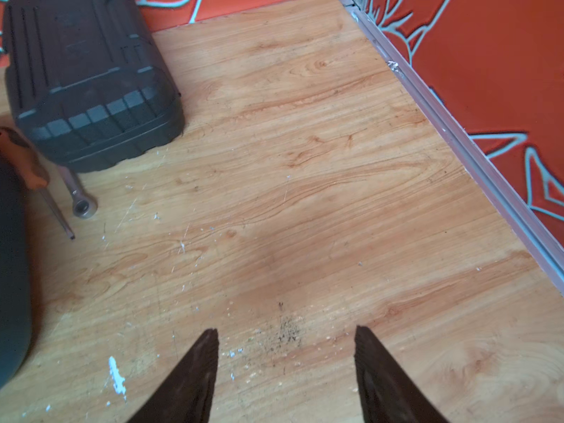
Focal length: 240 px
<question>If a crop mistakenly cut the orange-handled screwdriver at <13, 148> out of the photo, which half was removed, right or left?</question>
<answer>left</answer>
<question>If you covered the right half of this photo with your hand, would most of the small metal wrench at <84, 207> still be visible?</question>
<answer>yes</answer>
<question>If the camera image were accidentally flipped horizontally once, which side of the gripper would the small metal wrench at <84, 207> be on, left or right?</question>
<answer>right</answer>
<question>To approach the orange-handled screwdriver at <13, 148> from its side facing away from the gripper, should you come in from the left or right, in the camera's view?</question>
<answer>left</answer>
